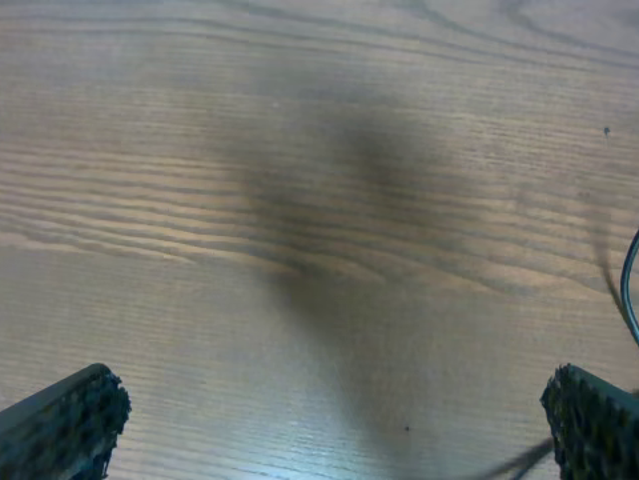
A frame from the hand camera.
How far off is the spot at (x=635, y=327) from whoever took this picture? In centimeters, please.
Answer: 27.7 centimeters or so.
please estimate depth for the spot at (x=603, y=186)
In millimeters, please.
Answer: Depth: 311 millimeters.
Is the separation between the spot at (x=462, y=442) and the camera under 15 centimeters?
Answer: Nope
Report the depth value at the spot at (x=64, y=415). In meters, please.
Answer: I'd say 0.078 meters.
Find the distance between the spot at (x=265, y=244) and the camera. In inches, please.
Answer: The spot at (x=265, y=244) sits about 12.2 inches away.
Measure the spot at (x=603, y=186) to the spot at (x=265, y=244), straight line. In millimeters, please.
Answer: My estimate is 253 millimeters.
